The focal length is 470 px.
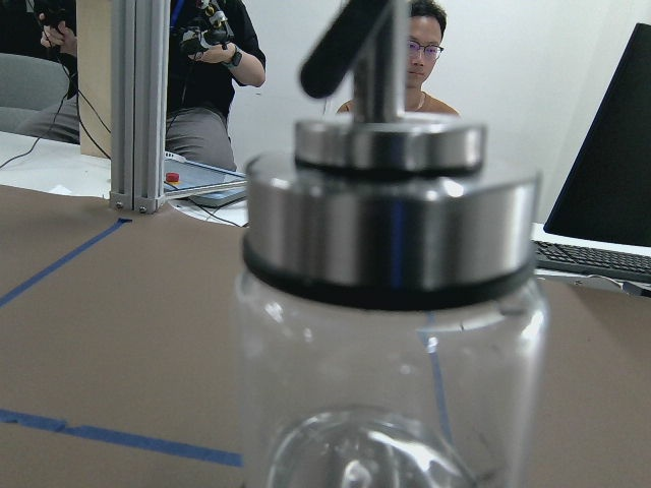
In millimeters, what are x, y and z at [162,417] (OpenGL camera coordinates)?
(-111, -118, -318)

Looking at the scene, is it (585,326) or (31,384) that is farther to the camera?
(585,326)

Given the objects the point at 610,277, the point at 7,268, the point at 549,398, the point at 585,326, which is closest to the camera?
the point at 549,398

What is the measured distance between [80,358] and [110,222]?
0.936 ft

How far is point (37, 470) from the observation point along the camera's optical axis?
265 mm

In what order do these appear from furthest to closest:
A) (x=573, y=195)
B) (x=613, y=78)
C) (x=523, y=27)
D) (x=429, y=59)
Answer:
(x=523, y=27) → (x=429, y=59) → (x=573, y=195) → (x=613, y=78)

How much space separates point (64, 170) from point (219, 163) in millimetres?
414

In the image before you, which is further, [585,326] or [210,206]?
[210,206]

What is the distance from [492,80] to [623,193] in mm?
1775

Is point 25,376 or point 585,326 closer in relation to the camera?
point 25,376

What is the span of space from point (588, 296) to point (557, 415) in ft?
0.980

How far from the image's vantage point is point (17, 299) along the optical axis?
41.7 cm

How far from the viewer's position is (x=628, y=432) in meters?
0.381

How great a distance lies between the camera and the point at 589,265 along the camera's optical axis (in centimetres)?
99.0

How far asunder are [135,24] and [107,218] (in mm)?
240

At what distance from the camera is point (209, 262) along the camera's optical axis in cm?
54.6

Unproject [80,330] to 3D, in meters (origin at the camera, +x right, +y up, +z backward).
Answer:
(-0.204, -0.074, -0.390)

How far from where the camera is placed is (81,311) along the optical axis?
0.415 m

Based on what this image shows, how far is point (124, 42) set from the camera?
557 millimetres

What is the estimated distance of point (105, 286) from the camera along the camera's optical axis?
461 millimetres

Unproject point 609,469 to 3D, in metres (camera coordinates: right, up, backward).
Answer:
(0.205, -0.164, -0.338)

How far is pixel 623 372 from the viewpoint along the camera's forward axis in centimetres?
46.7

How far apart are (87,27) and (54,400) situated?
1.124m
